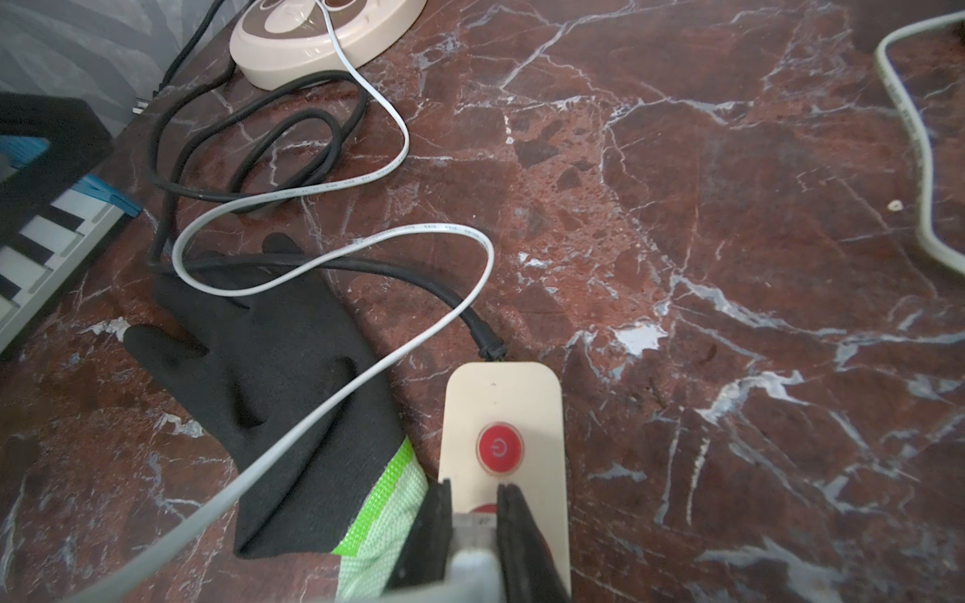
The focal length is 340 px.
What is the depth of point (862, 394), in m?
0.130
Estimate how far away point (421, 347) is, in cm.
18.0
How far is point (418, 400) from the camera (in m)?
0.169
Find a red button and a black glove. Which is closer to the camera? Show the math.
Red button: at (500, 440), depth: about 12.5 cm
Black glove: at (286, 346), depth: about 18.8 cm
Compare the depths: 12.5 < 18.8
Closer to the camera: red button
